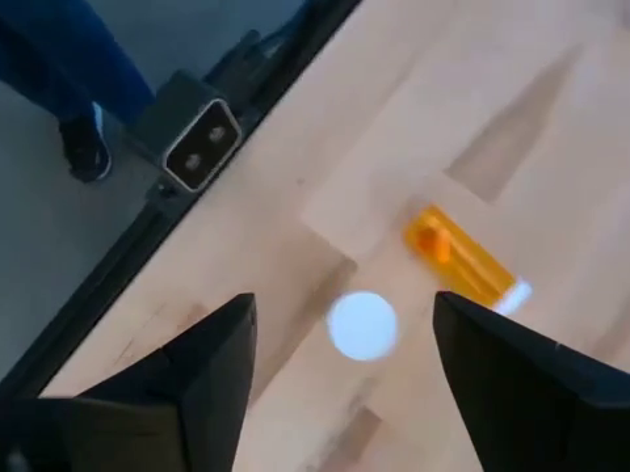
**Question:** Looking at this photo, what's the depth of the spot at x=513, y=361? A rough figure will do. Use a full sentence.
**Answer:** The distance from the camera to the spot at x=513, y=361 comes out to 71 millimetres.

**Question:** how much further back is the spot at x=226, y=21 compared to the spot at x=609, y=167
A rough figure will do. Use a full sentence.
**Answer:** The extra depth of the spot at x=226, y=21 over the spot at x=609, y=167 is 889 millimetres.

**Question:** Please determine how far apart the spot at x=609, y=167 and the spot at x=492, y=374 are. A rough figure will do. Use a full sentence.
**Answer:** The distance separating the spot at x=609, y=167 and the spot at x=492, y=374 is roughly 208 millimetres.

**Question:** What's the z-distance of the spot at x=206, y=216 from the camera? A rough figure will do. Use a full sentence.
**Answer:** The camera sees the spot at x=206, y=216 at a depth of 235 millimetres.

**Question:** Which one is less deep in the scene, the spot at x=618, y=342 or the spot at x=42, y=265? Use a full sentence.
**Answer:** In the comparison between the spot at x=618, y=342 and the spot at x=42, y=265, the closer to the camera is the spot at x=618, y=342.

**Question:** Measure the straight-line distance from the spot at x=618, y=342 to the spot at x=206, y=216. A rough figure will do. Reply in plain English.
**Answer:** Straight-line distance, the spot at x=618, y=342 to the spot at x=206, y=216: 224 millimetres.

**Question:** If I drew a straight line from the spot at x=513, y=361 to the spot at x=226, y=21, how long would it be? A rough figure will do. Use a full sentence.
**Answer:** The spot at x=513, y=361 and the spot at x=226, y=21 are 1233 millimetres apart.

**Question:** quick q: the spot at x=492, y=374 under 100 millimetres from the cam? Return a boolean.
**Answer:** True

